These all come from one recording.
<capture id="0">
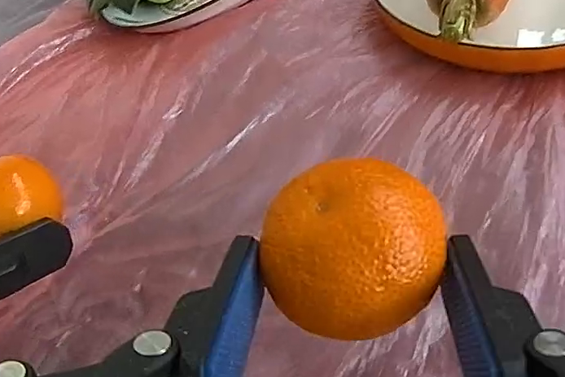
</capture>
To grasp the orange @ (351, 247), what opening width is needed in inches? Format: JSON {"estimate_in": 1.6}
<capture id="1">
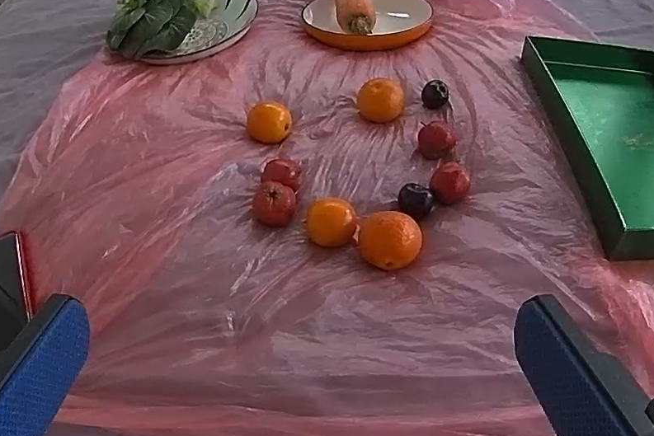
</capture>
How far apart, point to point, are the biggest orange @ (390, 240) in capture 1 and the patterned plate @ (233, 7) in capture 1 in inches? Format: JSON {"estimate_in": 18.8}
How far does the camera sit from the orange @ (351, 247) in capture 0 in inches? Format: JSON {"estimate_in": 4.0}
